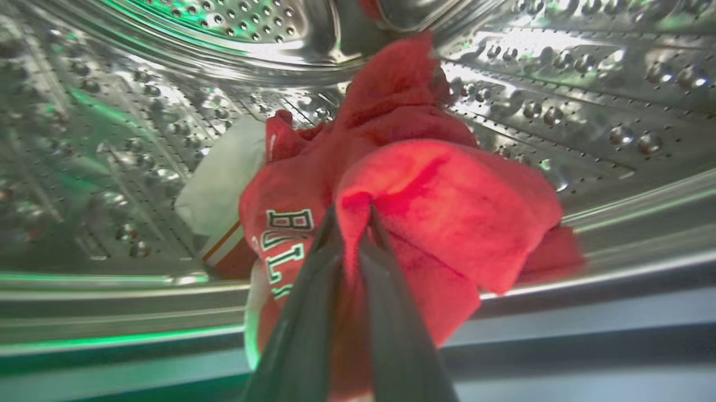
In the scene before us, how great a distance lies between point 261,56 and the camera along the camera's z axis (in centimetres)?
31.9

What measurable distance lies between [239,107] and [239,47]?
0.07 meters

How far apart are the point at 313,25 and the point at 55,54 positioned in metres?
0.24

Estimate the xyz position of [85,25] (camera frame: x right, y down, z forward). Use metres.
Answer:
(-0.238, -0.148, 0.227)

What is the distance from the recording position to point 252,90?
1.032 ft

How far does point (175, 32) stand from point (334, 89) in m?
0.17

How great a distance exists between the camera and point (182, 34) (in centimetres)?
27.1

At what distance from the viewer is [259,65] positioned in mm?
320

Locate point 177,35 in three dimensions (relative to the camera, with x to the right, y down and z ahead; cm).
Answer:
(-17.9, -15.8, 26.9)

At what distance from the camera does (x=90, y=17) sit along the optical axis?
22.7 centimetres

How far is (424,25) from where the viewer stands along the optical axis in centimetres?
31.7

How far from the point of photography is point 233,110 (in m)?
0.29

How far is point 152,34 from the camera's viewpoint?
0.847 feet

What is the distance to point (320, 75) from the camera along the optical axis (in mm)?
348

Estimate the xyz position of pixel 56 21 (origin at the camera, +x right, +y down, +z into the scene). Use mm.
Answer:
(-249, -143, 211)

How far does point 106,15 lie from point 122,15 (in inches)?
0.47
